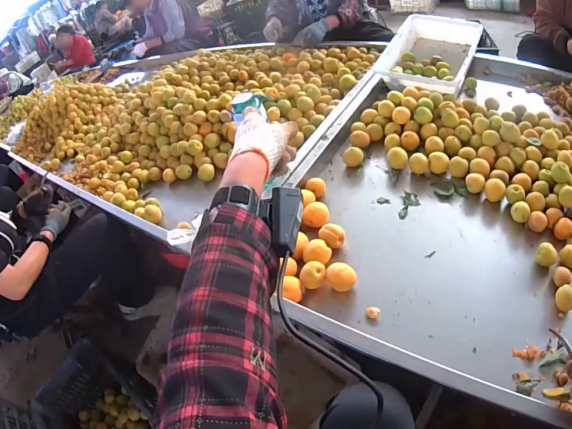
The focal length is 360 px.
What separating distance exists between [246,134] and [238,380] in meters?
0.306

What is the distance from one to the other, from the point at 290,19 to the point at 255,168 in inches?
66.08

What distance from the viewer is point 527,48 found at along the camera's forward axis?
3.492 feet

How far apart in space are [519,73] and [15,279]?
1.750 meters

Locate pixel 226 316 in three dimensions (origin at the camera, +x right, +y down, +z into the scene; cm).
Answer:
(-4.6, 7.8, 26.5)

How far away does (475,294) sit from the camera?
569mm

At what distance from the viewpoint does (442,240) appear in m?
0.673

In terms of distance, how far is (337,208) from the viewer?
817 millimetres

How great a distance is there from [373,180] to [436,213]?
7.14 inches

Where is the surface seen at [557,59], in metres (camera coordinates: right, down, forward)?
(1.035, -0.605, 0.985)

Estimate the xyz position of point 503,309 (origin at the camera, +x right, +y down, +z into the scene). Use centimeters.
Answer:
(38.5, 16.5, 53.6)

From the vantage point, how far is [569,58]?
3.128 ft

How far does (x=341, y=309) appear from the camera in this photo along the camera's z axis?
63.5 centimetres

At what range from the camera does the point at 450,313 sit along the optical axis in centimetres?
55.8

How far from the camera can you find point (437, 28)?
3.687 feet

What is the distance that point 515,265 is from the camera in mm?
590
